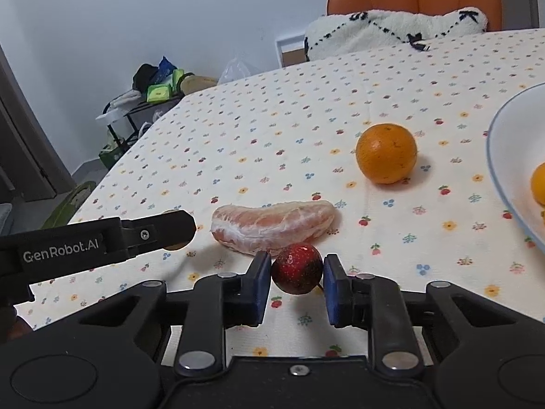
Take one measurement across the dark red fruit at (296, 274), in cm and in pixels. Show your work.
True span ≈ 2.0 cm
Edges: (296, 243), (296, 294)
Span in the image = 294 - 243 = 51 px
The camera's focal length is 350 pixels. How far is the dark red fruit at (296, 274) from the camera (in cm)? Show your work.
Distance = focal length · true span / span in the image = 350 · 2.0 / 51 = 13.7 cm
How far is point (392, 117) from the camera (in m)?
0.303
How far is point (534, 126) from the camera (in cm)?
19.2
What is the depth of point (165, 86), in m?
1.736
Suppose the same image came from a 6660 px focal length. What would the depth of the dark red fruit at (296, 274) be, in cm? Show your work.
Distance = focal length · true span / span in the image = 6660 · 2.0 / 51 = 261.2 cm
